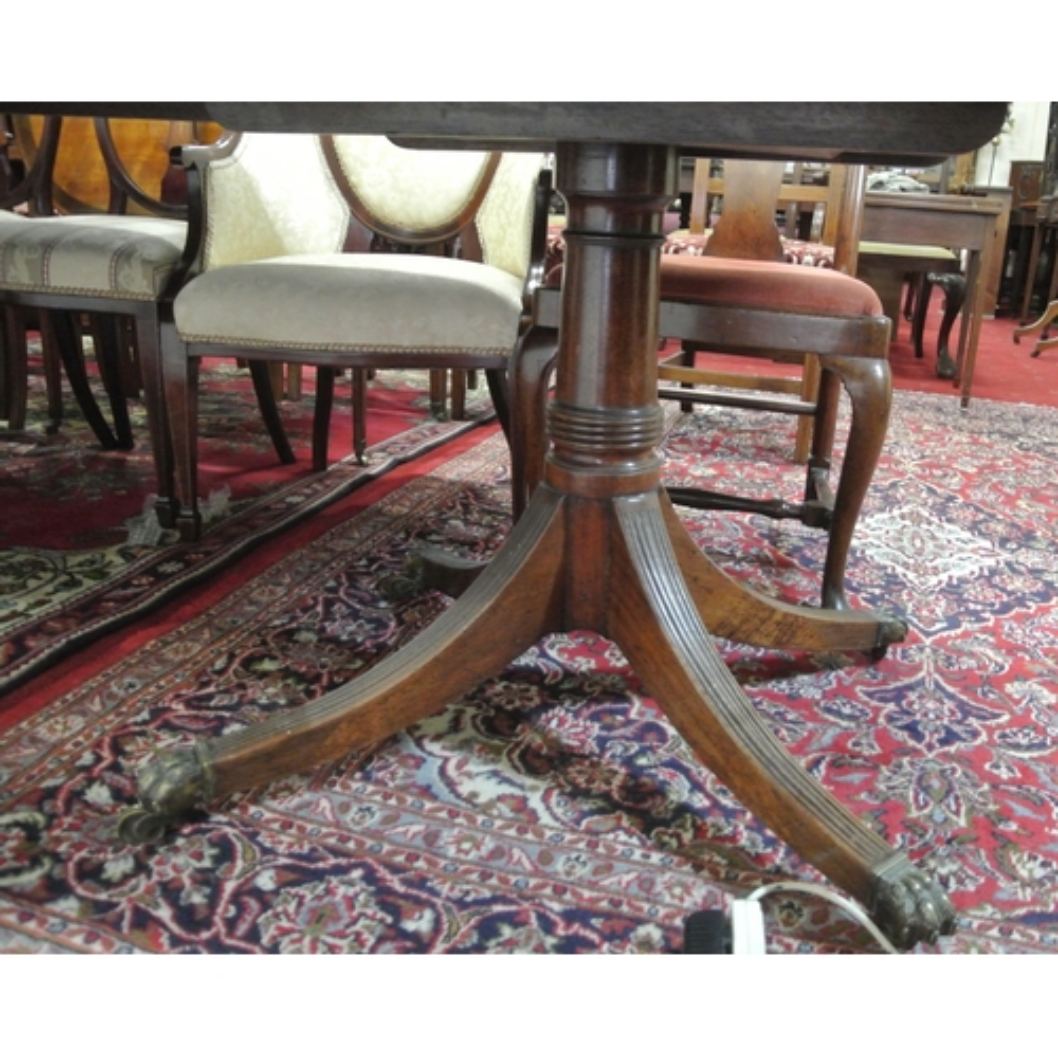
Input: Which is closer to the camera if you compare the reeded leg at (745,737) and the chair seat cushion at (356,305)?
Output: the reeded leg
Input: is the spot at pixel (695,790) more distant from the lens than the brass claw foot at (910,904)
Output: yep
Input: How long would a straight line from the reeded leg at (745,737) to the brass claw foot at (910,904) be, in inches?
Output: approx. 9.1 in
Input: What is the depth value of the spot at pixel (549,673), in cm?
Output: approx. 199.4 cm
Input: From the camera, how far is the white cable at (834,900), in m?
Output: approx. 1.514 m
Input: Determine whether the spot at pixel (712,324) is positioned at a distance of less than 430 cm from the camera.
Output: yep
